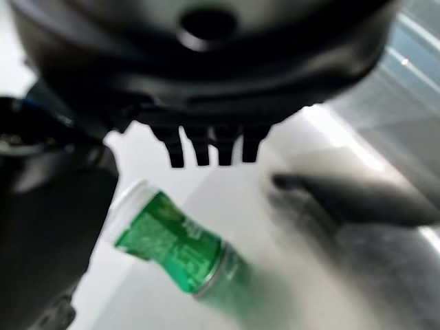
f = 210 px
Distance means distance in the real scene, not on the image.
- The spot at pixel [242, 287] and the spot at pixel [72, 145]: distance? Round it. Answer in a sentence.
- I'd say 13 centimeters.
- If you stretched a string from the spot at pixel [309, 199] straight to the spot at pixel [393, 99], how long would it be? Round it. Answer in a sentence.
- It's about 9 centimeters.
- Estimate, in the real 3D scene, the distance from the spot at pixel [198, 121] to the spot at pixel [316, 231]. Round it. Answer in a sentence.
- It comes to 10 centimeters.
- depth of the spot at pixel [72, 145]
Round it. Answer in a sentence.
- It's 6 centimeters away.
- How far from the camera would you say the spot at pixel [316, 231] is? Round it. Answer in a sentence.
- Its depth is about 12 centimeters.
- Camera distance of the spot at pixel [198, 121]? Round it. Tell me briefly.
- About 8 centimeters from the camera.
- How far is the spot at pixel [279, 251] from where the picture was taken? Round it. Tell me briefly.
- 13 centimeters.
